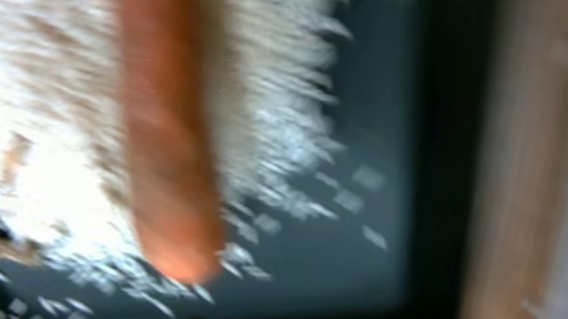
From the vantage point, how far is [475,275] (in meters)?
0.167

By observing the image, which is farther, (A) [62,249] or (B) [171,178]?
(A) [62,249]

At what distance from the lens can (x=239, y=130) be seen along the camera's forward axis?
14.3cm

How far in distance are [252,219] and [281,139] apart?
3.2cm

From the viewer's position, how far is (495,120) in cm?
13.8

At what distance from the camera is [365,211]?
155 mm

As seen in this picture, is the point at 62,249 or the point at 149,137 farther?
the point at 62,249

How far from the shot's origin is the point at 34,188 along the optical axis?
143mm

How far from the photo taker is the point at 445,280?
169 millimetres

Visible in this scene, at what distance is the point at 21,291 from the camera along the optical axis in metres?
0.176

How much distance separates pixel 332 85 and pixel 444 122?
3.7cm

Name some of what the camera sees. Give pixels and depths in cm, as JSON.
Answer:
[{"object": "black tray", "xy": [407, 189], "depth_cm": 15.1}, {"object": "orange carrot stick", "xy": [168, 105], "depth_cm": 11.6}]

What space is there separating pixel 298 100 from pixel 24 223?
9.8cm

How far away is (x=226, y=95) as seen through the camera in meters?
0.139

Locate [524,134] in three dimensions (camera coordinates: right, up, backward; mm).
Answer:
(77, 8, -141)

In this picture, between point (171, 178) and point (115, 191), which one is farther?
point (115, 191)

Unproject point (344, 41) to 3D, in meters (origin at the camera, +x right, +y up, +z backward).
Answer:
(0.017, 0.033, -0.130)

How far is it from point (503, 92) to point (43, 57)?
12.8 centimetres
